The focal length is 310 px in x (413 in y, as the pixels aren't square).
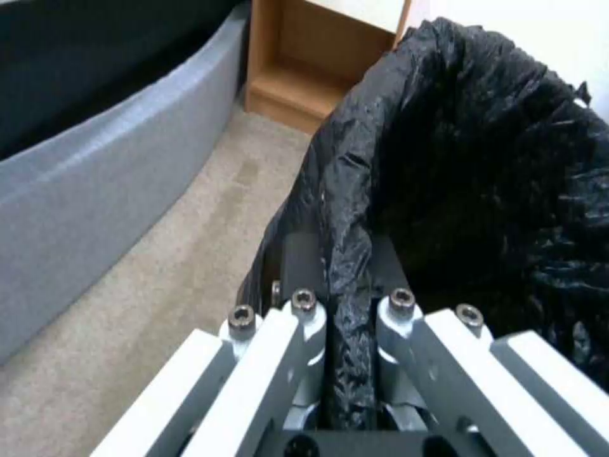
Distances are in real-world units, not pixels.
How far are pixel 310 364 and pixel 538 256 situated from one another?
196mm

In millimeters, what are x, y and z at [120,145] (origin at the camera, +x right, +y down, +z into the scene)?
(-281, -93, 474)

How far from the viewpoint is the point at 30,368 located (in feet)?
1.359

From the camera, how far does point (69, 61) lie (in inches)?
16.00

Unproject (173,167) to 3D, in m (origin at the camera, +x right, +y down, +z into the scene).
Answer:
(-0.258, -0.088, 0.617)

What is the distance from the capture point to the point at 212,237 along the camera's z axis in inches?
24.64

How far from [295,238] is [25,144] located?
1.442 ft

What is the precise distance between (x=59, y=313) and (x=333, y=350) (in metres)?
0.533

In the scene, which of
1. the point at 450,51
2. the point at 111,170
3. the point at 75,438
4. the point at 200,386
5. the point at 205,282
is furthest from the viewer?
the point at 205,282

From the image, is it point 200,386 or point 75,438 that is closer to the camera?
point 200,386

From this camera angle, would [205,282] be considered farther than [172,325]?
Yes

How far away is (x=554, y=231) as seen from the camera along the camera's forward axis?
0.649 feet

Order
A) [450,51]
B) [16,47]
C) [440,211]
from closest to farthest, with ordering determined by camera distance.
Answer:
1. [450,51]
2. [440,211]
3. [16,47]

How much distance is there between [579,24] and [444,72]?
1.170 metres

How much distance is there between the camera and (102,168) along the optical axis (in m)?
0.455

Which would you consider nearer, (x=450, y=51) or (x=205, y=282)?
(x=450, y=51)

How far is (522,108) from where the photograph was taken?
17.3 centimetres

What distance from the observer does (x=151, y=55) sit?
1.811 ft

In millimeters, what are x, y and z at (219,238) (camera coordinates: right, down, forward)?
(-169, 19, 628)

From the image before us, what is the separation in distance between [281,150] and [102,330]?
0.545 meters

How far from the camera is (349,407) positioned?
8.2cm

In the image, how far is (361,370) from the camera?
85 millimetres
